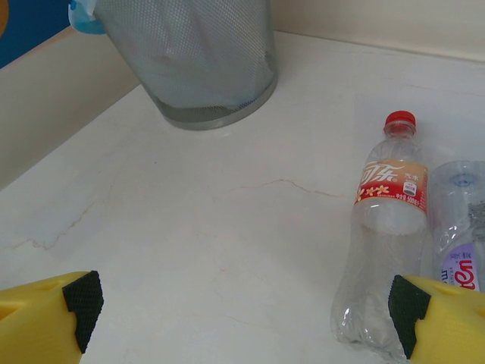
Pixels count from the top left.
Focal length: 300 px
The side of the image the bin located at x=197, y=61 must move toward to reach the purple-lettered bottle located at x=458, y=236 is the right.
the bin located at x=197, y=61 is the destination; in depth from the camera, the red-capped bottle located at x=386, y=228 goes farther
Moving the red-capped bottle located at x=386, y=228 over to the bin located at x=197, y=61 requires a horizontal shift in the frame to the left.
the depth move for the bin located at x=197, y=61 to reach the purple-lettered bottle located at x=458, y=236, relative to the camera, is closer
